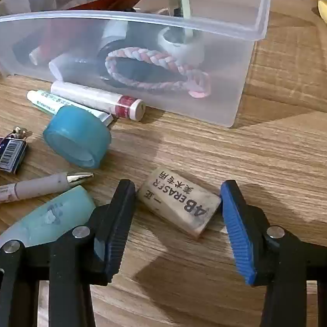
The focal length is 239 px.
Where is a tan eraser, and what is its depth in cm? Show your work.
Position in the image: (181, 204)
Endpoints: (166, 221), (189, 180)
Apparent span = √((189 - 166)² + (221 - 180)²) = 47 px
Real span ≈ 2.4 cm
Distance from the camera = focal length · real span / apparent span = 239 · 2.4 / 47 = 12.2 cm
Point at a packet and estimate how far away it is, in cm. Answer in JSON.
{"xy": [4, 148], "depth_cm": 14.5}
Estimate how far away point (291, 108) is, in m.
0.163
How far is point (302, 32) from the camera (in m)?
0.235
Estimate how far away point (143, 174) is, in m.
0.138
